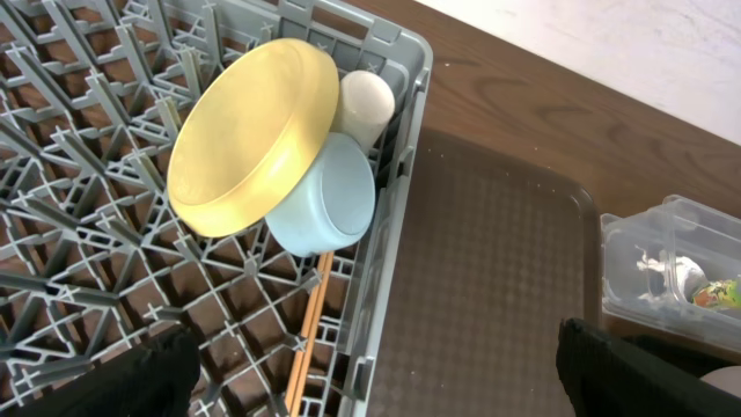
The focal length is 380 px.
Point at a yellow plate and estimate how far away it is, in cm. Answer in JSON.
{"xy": [256, 127], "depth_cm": 27.3}
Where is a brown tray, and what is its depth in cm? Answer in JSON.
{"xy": [498, 265], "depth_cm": 45.8}
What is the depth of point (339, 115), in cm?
33.5
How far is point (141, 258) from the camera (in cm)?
33.6
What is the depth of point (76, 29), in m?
0.335
